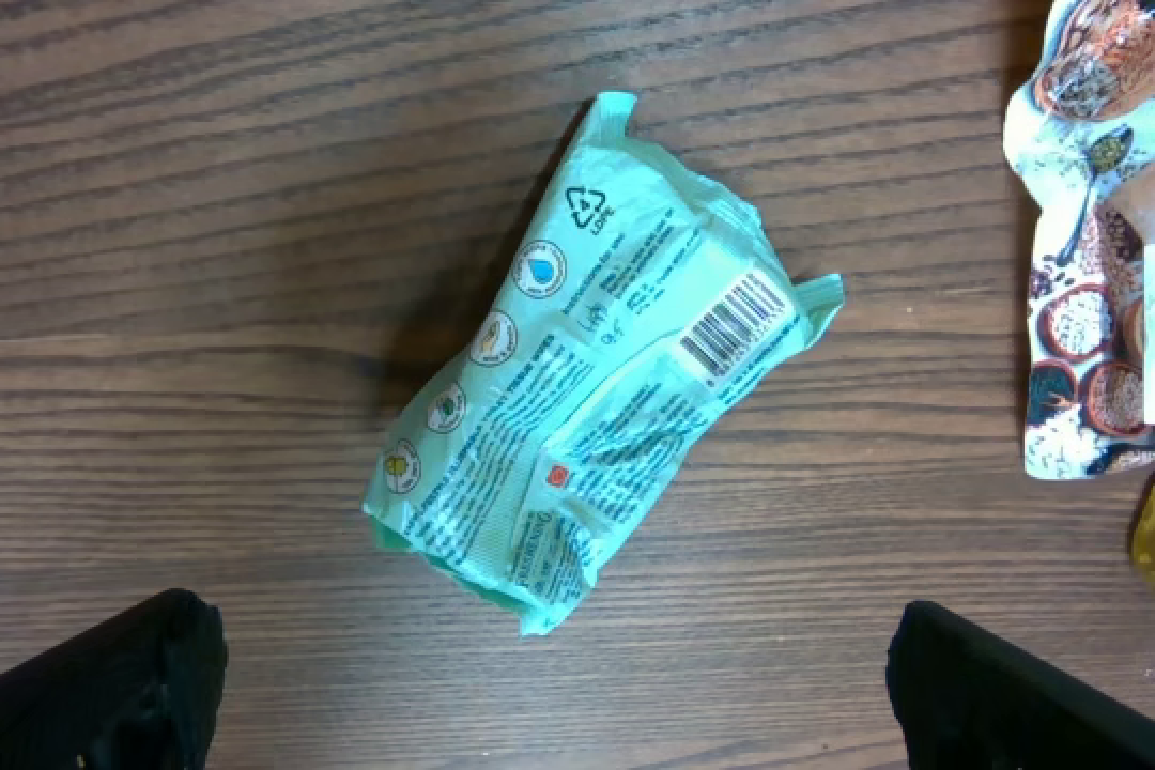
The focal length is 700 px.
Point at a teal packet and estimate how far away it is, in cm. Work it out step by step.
Pixel: (649, 311)
Edges: (477, 590), (726, 189)
Size in pixels = √((726 − 477)² + (590 − 189)²) = 472 px
Real size ≈ 11.8 cm
Depth = focal length × real size / size in pixels = 700 × 11.8 / 472 = 17.5 cm
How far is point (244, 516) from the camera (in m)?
0.208
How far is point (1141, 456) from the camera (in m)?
0.191
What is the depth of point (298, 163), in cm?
17.1
